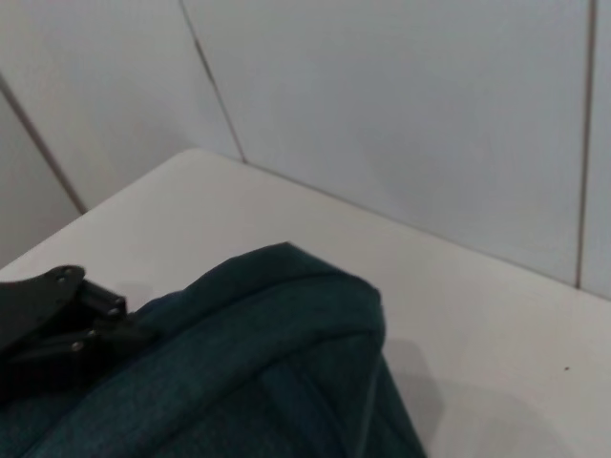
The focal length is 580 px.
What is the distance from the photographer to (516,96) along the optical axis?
14.02 inches

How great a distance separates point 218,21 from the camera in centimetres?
51.2

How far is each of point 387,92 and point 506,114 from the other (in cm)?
9.5

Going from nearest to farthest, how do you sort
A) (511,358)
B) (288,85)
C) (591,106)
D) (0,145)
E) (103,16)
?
(591,106), (511,358), (288,85), (103,16), (0,145)

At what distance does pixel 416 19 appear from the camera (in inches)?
14.47

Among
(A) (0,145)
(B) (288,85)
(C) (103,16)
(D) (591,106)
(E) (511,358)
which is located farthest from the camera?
(A) (0,145)

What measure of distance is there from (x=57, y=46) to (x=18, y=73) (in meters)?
0.281

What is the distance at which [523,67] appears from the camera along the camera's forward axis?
0.339 m

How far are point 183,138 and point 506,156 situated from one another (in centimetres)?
45.8

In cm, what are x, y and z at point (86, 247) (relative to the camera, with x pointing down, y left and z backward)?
(1.8, 24.1, -62.3)

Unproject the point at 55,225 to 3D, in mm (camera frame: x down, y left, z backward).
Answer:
(-13, 605, -1378)

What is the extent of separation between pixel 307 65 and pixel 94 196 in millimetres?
909

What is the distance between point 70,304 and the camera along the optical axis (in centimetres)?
27.0

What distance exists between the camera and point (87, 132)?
3.227 ft

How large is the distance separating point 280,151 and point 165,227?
0.484ft

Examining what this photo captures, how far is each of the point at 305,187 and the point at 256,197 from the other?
0.178ft

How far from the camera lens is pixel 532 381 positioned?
38.7 centimetres

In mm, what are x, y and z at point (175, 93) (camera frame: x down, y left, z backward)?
(-157, 156, -665)

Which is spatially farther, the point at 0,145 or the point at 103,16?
the point at 0,145

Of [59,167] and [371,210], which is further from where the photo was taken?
[59,167]

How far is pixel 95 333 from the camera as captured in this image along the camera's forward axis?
25.2cm

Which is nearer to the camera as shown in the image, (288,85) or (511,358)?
(511,358)

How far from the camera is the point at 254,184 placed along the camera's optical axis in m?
0.643
